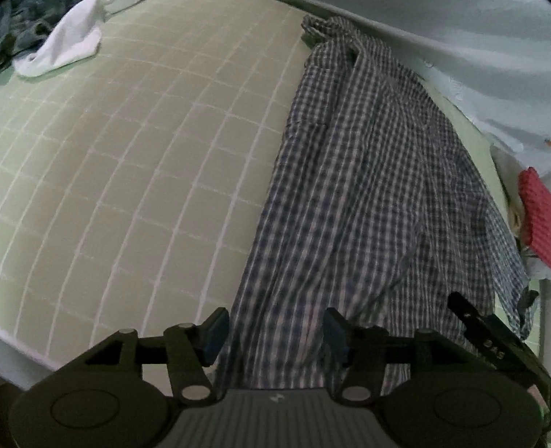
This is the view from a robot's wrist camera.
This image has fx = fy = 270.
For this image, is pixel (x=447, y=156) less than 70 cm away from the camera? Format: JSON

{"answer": true}

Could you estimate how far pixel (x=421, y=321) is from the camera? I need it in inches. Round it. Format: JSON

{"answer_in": 10}

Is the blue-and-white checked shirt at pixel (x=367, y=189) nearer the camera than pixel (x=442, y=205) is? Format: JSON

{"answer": true}

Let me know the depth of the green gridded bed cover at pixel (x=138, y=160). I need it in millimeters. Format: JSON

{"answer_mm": 226}

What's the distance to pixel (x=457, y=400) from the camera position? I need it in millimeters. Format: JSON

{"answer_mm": 45}

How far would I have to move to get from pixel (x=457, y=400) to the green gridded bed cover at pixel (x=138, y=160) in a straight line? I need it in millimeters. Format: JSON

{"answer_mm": 269}

